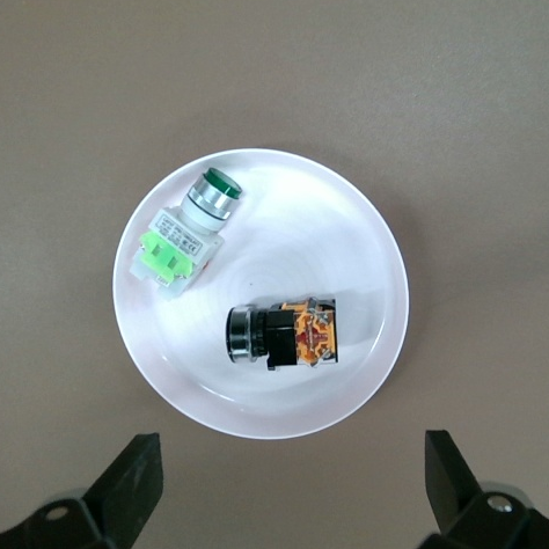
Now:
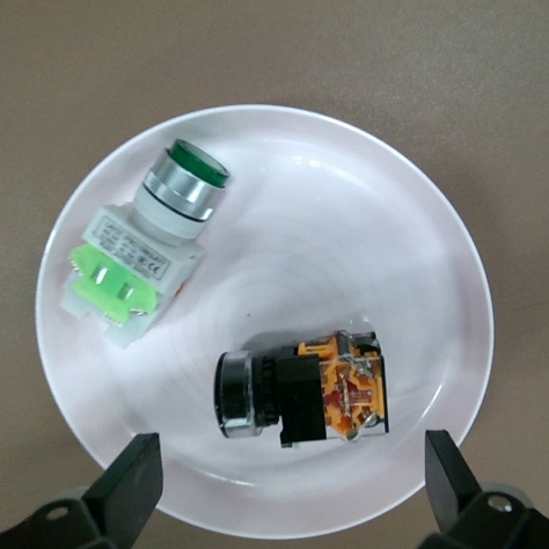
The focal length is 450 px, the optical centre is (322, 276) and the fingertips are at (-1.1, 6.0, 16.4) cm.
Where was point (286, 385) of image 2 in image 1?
[272, 327]
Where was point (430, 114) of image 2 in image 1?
[373, 155]
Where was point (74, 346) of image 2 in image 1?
[135, 300]
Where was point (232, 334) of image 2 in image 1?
[239, 296]
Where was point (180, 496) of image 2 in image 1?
[200, 407]
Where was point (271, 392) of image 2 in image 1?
[262, 332]
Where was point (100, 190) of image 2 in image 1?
[160, 197]
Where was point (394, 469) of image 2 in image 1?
[344, 392]
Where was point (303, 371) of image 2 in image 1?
[283, 319]
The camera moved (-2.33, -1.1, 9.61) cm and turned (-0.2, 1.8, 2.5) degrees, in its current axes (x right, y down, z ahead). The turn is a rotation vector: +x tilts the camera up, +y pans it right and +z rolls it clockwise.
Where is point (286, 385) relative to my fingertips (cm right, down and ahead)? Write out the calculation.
Match in image 1: (272, 327)
Lens distortion: small
Without the rotation = (272, 327) rotated by (0.2, -1.8, -2.5) degrees = (260, 328)
Parallax in y = 328 − 385 = -57 px
Pixels from centre = 328 − 276 = 52 px
Depth = (focal length × move down − pixels from centre × move ahead) ÷ parallax = (450 × (-1.1) − 52 × 9.61) ÷ (-57) = (-495 − 499.72) ÷ (-57) = -994.72 ÷ (-57) = 17.5 cm
Right of the camera = (x − centre x) × depth ÷ focal length = (286 − 322) × 17.5 ÷ 450 = -1.4 cm
Down from the camera = (y − centre y) × depth ÷ focal length = (385 − 276) × 17.5 ÷ 450 = 4.2 cm
From the fingertips = (right, down, depth) − fingertips = (-1.4, 4.2, 17.5) − (-1.1, 6.0, 16.4) = (-0.3, -1.8, 1.1) cm
If I closed now, would that point be between the fingertips? maybe
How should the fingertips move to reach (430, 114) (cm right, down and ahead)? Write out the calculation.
Match in image 1: (373, 155)
Lens distortion: small
Without the rotation = (373, 155) rotated by (0.2, -1.8, -2.5) degrees = (353, 152)
Parallax in x = 353 − 430 = -77 px
Pixels from centre = 353 − 322 = 31 px
Depth = (focal length × move right − pixels from centre × move ahead) ÷ parallax = (450 × (-2.33) − 31 × 9.61) ÷ (-77) = (-1048.5 − 297.91) ÷ (-77) = -1346.41 ÷ (-77) = 17.5 cm
Right of the camera = (x − centre x) × depth ÷ focal length = (430 − 322) × 17.5 ÷ 450 = 4.2 cm
Down from the camera = (y − centre y) × depth ÷ focal length = (114 − 276) × 17.5 ÷ 450 = -6.3 cm
From the fingertips = (right, down, depth) − fingertips = (4.2, -6.3, 17.5) − (-1.1, 6.0, 16.4) = (5.3, -12.3, 1.1) cm
If I closed now, would that point be between the fingertips? no
